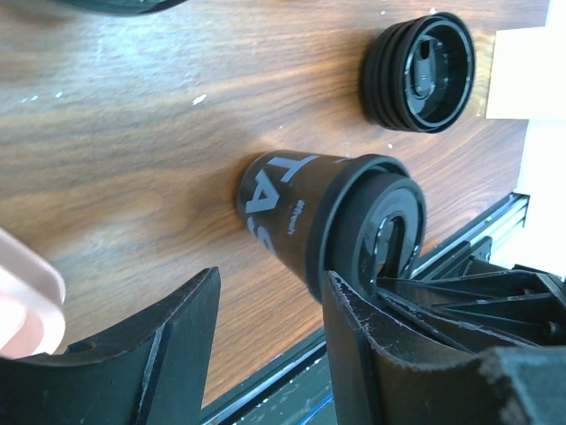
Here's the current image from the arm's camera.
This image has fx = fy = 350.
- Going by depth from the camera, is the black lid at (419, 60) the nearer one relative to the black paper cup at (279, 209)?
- No
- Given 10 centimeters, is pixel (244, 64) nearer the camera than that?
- No
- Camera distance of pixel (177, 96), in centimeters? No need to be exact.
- About 21 centimeters
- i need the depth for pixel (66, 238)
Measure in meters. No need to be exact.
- About 0.19 meters
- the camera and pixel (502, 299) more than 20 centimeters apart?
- No
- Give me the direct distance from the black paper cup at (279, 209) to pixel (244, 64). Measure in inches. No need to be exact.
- About 4 inches
